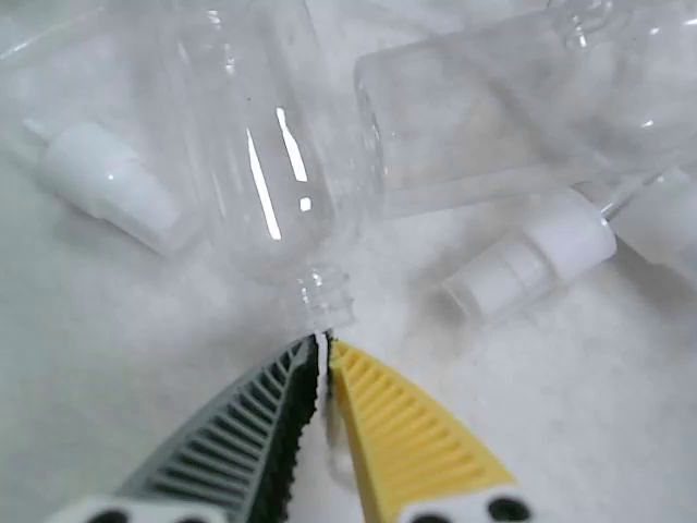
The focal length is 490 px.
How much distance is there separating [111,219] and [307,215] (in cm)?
6.0

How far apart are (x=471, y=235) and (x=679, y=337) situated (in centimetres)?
6.3

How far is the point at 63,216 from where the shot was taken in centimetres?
15.6

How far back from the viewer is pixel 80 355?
14.8 centimetres

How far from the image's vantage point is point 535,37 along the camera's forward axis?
0.153 metres

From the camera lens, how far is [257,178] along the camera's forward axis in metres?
0.153

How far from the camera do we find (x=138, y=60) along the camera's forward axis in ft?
0.535

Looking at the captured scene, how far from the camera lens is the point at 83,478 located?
0.142 metres

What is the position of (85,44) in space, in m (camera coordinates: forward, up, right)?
(0.166, 0.075, -0.088)

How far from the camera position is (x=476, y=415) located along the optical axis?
0.450ft

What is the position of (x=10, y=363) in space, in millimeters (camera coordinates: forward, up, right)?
(150, -29, -103)

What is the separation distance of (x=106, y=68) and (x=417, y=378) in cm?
14.2

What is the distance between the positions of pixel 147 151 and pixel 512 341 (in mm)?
126

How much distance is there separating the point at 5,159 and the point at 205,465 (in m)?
0.134

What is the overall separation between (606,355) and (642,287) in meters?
0.022

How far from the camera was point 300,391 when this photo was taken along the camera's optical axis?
4.42 inches

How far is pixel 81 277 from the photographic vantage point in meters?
0.152

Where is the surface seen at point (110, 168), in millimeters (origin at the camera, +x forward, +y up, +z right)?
(151, 30, -73)
